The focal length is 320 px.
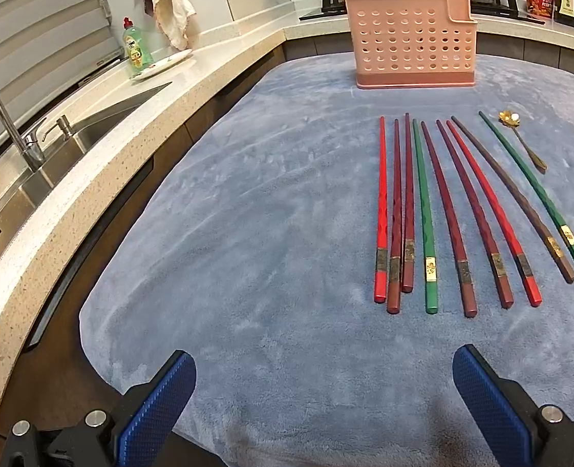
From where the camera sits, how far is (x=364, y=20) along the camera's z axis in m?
0.35

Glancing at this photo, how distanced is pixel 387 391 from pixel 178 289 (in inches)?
6.76

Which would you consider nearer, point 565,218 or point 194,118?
point 565,218

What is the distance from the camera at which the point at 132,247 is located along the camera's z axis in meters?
0.29

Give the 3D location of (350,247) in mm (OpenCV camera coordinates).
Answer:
(45, 10, 223)

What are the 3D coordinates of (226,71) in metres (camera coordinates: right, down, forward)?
(-0.123, -0.313, 0.548)

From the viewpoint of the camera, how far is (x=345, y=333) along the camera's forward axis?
178 mm

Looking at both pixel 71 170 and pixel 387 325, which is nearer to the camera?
pixel 387 325

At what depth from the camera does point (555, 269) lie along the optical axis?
162 millimetres

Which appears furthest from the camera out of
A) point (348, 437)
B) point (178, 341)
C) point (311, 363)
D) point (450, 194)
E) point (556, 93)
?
point (556, 93)

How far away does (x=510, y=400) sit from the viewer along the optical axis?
0.06 meters

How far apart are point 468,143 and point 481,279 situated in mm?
174

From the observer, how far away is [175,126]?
441 millimetres

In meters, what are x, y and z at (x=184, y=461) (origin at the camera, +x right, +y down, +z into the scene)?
(-0.225, 0.451, 0.492)

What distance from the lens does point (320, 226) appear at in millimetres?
244

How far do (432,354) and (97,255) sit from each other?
0.35 m

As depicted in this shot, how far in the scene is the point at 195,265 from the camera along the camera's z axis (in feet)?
0.82

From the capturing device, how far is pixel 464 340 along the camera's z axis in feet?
0.50

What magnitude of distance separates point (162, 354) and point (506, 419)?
20.9cm

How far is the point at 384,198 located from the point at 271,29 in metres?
0.78

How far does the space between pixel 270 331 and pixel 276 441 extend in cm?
6.9

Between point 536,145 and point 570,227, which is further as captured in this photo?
point 536,145

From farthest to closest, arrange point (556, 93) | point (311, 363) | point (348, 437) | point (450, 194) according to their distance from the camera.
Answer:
point (556, 93) > point (450, 194) > point (311, 363) > point (348, 437)
